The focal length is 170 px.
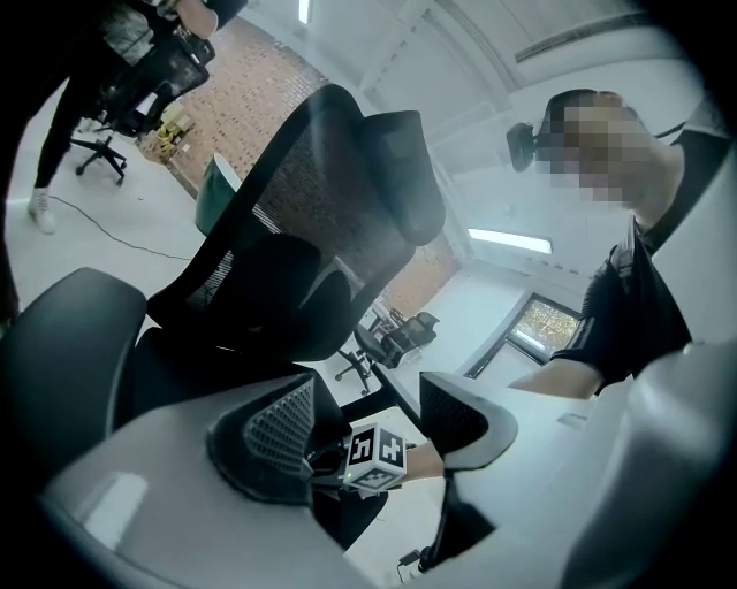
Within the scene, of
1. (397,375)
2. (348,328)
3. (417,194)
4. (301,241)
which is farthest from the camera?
(397,375)

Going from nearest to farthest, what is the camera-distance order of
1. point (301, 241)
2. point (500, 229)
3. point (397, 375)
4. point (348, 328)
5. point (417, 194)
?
1. point (301, 241)
2. point (417, 194)
3. point (348, 328)
4. point (500, 229)
5. point (397, 375)

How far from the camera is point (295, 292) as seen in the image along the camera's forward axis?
345mm

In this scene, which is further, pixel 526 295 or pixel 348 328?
pixel 526 295

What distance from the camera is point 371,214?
1.265 feet

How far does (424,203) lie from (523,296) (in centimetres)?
263.5

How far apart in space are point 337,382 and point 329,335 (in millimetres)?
1347

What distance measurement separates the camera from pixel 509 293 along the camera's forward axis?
2.17 metres

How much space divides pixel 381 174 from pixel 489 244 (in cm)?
297.9

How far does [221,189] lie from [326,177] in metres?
1.71

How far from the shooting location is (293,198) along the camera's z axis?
0.859ft

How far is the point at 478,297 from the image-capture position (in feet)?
8.25

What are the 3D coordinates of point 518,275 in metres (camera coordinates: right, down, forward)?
(2.351, -0.269, 2.233)

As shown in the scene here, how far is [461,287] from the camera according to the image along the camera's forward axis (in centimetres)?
288.2

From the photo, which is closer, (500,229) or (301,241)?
(301,241)

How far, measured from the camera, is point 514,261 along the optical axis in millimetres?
2283

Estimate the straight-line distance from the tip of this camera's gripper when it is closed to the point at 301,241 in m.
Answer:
0.28

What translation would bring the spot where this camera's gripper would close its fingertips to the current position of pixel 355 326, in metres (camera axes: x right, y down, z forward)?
(-0.049, 0.047, 0.404)

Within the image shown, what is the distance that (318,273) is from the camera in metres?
0.36

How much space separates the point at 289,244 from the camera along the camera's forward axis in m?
0.29

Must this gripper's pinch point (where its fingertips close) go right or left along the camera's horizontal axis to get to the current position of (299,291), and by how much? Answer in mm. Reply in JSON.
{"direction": "left", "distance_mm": 153}

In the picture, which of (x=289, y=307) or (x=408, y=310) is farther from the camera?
(x=408, y=310)

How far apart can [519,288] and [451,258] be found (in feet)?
4.27

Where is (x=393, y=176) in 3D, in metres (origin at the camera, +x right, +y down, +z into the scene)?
(0.055, -0.262, 0.348)

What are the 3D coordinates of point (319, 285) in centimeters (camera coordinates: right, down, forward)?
(-11.0, -1.5, 37.8)

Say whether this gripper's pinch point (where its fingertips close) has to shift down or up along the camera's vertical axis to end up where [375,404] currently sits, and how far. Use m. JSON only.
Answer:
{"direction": "down", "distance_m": 0.253}

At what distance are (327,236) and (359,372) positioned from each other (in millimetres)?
1754
